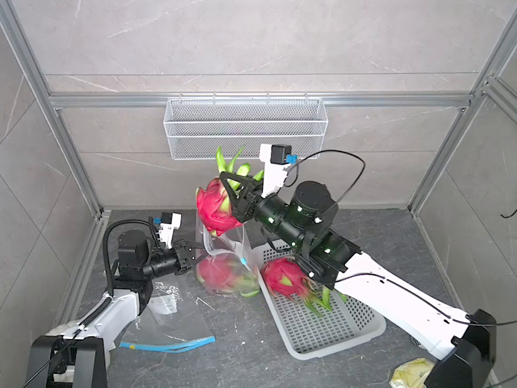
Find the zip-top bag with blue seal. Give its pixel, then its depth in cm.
(171, 321), 94.3 cm
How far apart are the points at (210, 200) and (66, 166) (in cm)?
66.7
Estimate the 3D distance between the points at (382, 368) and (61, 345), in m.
0.76
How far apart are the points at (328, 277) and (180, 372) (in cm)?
52.0
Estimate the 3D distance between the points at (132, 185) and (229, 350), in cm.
67.5
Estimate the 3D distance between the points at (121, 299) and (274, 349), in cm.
46.2
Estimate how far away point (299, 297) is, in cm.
98.0
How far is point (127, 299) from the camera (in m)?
0.62
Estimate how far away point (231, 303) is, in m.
0.98
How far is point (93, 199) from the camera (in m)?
1.22
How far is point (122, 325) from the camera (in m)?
0.58
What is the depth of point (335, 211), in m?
0.50
